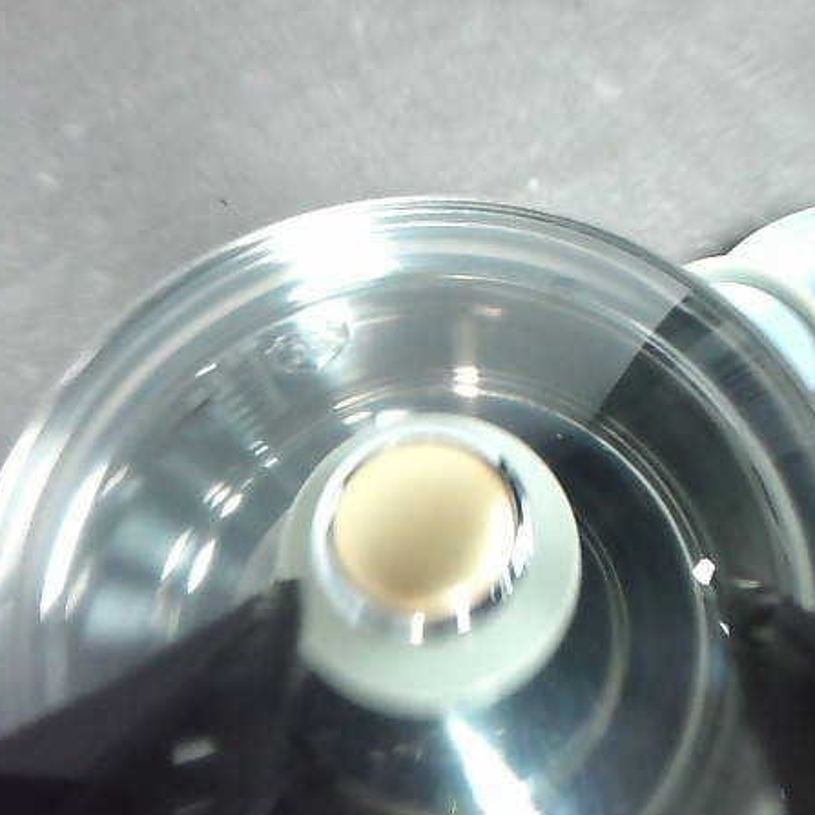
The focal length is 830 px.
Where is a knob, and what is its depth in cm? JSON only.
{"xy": [425, 529], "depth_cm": 17.8}
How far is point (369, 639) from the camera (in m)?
0.191
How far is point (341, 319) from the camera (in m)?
0.275
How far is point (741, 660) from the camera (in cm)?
12.5
